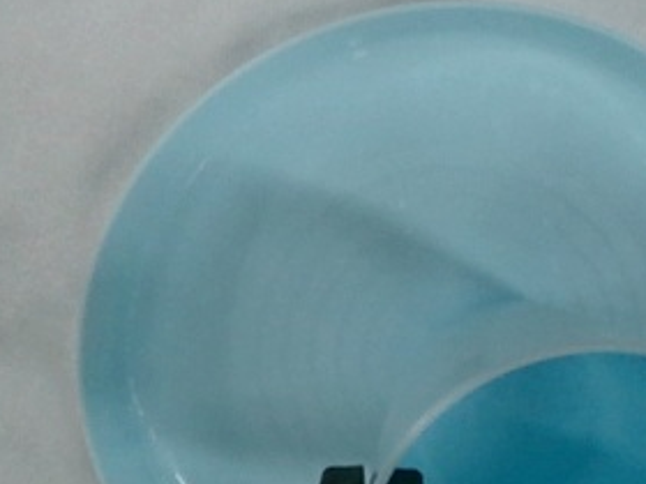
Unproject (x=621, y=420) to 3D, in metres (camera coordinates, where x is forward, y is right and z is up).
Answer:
(0.206, 0.071, -0.042)

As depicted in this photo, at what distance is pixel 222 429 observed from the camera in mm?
242

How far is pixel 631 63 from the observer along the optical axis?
0.214 m

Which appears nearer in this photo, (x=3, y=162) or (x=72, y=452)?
(x=3, y=162)

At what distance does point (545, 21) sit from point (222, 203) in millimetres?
91

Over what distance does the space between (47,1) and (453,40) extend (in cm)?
9.7

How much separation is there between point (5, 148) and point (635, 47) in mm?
157

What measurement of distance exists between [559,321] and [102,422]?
0.400 ft

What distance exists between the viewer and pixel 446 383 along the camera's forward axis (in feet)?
0.675

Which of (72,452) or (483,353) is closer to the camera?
(483,353)

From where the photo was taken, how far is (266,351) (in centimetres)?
23.6

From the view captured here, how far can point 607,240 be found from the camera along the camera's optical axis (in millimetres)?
225

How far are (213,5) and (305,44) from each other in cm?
2.4

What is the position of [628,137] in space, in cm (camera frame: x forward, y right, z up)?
(21.7, 7.7, 2.6)

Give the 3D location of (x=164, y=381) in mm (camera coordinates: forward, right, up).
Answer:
(238, -40, -36)

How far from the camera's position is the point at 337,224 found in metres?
0.226

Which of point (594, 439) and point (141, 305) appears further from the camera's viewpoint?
point (141, 305)

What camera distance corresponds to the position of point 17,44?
0.222 metres

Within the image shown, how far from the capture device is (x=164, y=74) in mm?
222

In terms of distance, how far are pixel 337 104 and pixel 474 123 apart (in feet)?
0.110

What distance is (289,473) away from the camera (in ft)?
0.806
